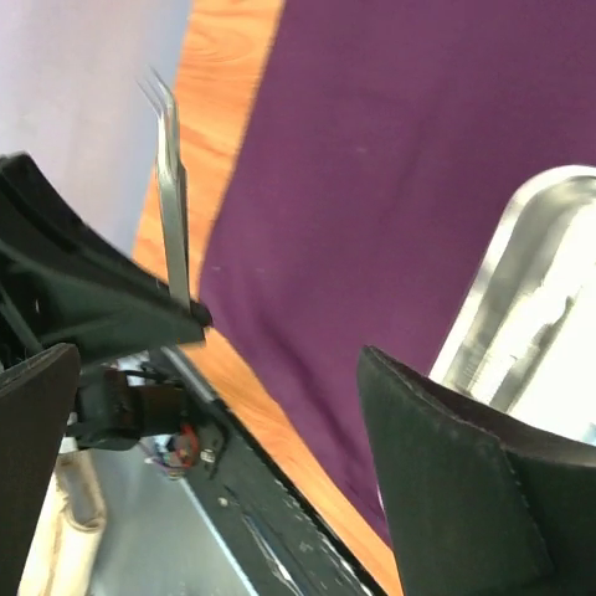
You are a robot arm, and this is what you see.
Input: Measure how far the purple cloth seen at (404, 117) is from the gripper's fingertips. I need it in millimeters. No need to be exact. Tell me briefly.
Output: About 301mm straight-line.
